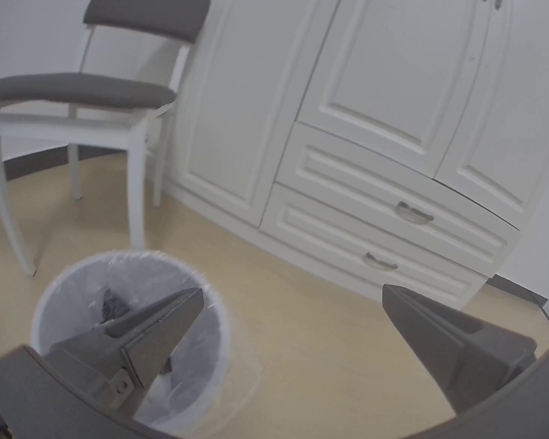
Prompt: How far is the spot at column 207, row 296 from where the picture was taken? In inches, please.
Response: about 9.5 in

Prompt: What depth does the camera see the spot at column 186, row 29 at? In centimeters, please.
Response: about 38.0 cm

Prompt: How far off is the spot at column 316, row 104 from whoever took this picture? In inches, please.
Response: about 17.4 in

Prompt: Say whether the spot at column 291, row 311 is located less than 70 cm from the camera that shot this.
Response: yes

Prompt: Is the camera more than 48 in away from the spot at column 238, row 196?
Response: no

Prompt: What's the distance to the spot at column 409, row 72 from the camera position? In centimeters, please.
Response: about 32.2 cm

